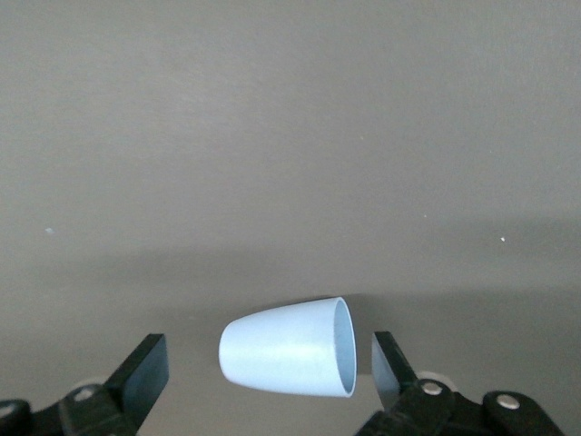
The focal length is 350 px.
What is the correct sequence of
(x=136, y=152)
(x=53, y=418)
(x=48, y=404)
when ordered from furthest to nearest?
(x=48, y=404) → (x=136, y=152) → (x=53, y=418)

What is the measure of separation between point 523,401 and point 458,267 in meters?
0.215

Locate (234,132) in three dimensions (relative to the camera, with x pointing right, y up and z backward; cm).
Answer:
(-5.2, 8.0, -31.4)

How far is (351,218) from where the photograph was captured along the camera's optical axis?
307 mm

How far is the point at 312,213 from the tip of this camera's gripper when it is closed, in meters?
0.167

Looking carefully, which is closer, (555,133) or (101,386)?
(101,386)

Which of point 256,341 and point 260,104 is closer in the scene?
point 256,341

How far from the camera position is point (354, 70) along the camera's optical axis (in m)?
0.284

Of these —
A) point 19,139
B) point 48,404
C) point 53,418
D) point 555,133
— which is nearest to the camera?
point 53,418

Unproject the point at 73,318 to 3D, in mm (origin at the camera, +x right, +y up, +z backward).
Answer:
(-246, -108, -392)

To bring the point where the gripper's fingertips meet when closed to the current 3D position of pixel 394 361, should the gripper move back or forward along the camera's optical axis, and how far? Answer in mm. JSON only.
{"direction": "back", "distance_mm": 41}

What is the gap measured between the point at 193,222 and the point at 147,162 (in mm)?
73

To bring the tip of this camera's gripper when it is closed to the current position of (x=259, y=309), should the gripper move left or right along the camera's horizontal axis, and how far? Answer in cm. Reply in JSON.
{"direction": "left", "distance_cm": 2.3}

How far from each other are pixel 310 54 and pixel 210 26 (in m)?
0.092

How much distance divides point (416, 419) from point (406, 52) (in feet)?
0.876

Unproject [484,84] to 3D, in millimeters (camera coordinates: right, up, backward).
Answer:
(146, 105, -267)

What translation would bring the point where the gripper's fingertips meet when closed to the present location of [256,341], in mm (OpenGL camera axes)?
(-20, -34, -120)

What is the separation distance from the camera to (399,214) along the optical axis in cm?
29.8

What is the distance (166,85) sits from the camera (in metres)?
0.319

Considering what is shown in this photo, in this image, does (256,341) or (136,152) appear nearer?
(256,341)

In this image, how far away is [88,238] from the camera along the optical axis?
0.368m

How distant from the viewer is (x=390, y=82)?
280mm

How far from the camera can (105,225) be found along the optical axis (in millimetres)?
360

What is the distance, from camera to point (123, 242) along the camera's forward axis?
14.15 inches

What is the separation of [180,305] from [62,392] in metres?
0.207

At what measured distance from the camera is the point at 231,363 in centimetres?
29.2

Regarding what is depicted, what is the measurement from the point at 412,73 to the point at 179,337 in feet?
1.091
